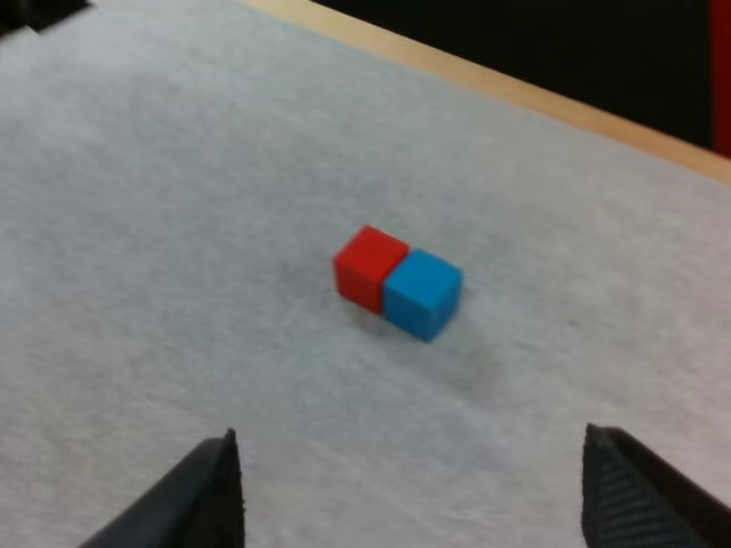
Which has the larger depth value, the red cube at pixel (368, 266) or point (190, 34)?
The farther one is point (190, 34).
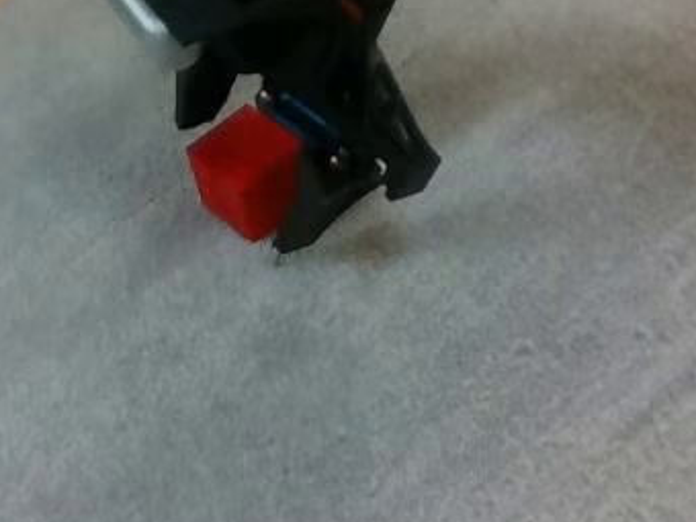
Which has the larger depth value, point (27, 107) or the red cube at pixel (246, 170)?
The farther one is point (27, 107).
